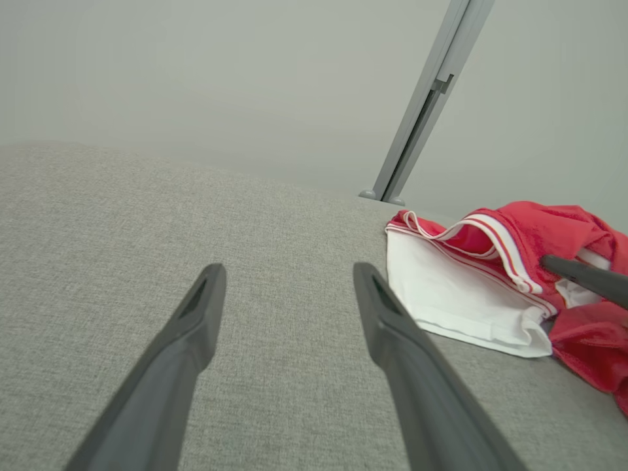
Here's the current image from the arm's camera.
The spot at pixel (303, 137) has a depth from the camera of 0.675m.
The spot at pixel (69, 407) has a depth from the camera of 0.130m.
The spot at pixel (572, 224) has a depth from the camera of 0.268m.
The spot at pixel (329, 202) has a depth from the camera of 0.373m.
The spot at pixel (157, 369) has a depth from the camera of 0.063m.
The spot at pixel (617, 122) has a depth from the camera of 0.663m.
The spot at pixel (43, 188) is at a depth of 0.259m.
